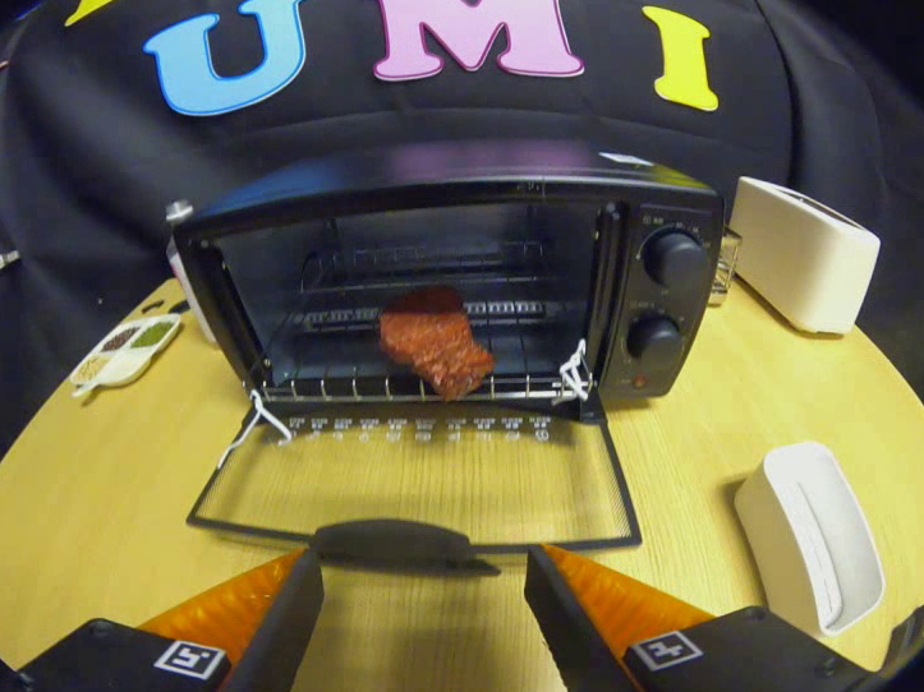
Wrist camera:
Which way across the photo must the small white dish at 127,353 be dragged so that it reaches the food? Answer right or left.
right
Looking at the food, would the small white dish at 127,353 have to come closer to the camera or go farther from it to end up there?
closer
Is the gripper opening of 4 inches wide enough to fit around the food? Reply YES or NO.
YES
